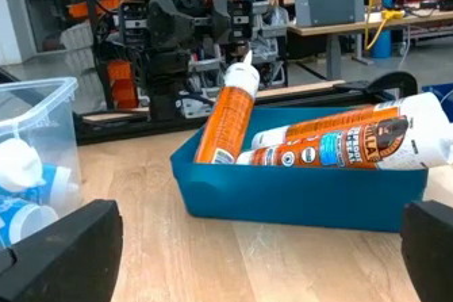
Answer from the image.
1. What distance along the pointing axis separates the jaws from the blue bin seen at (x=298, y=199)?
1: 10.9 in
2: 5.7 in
1
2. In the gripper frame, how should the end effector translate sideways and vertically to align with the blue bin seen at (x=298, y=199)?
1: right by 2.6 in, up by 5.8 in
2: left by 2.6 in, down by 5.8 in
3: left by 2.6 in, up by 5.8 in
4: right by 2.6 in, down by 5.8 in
4
